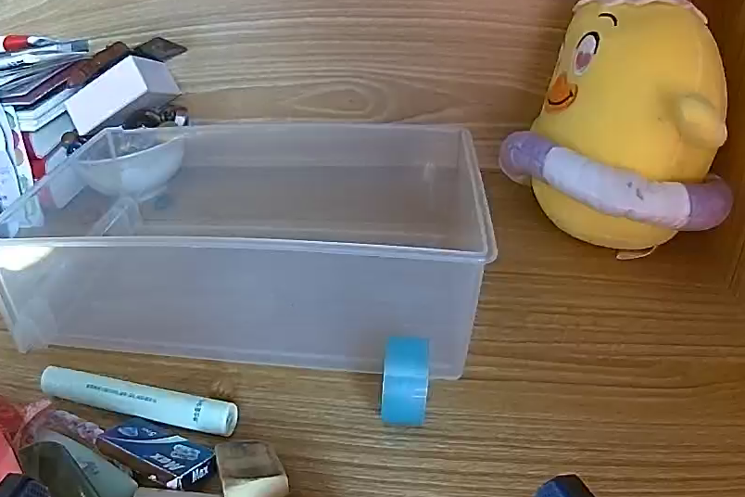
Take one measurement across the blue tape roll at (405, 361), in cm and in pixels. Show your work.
Actual span ≈ 3.7 cm
Edge pixels: (401, 424), (409, 337)
Span in pixels = √((409 - 401)² + (424 - 337)²) = 87 px
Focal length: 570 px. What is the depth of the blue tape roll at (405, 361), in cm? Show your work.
Depth = focal length × actual span / span in pixels = 570 × 3.7 / 87 = 24.2 cm
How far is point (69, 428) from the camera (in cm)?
25.1
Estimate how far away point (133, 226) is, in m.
0.413
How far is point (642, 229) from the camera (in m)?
0.291
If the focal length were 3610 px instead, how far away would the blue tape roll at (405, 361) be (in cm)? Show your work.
Depth = focal length × actual span / span in pixels = 3610 × 3.7 / 87 = 153.5 cm
